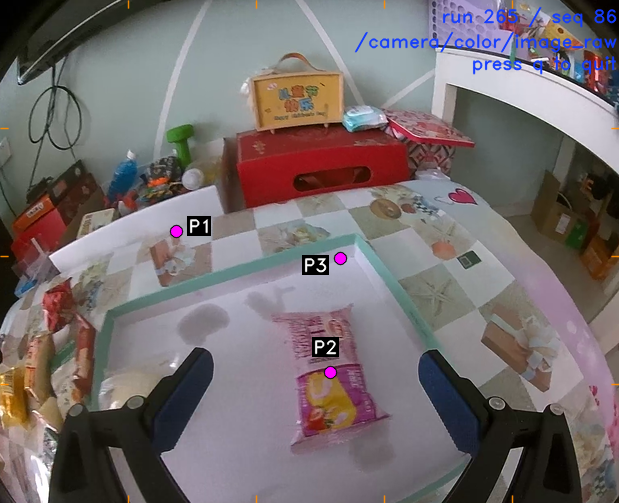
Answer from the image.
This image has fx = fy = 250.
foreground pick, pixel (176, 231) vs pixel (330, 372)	Pixel (330, 372).
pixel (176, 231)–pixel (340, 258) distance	9.6 inches.
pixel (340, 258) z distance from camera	10.5 inches.
